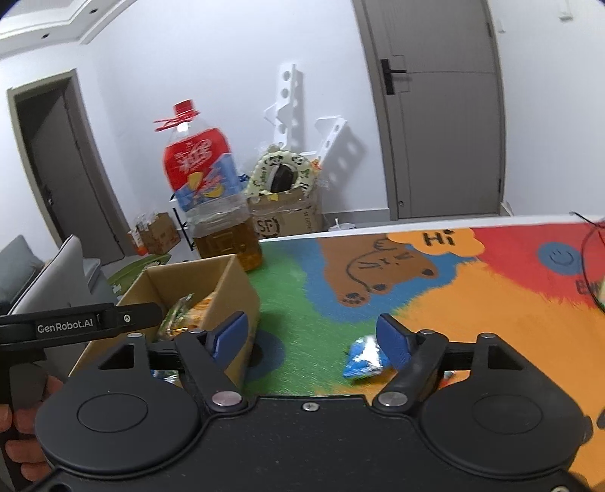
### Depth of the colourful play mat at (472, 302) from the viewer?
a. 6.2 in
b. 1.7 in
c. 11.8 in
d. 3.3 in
c. 11.8 in

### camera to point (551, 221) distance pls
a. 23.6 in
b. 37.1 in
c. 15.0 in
c. 15.0 in

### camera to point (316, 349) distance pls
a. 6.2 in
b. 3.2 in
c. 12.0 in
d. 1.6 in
c. 12.0 in

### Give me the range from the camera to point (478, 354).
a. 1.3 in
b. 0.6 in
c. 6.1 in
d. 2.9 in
d. 2.9 in

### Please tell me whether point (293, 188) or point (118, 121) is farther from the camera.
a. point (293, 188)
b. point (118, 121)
b. point (118, 121)

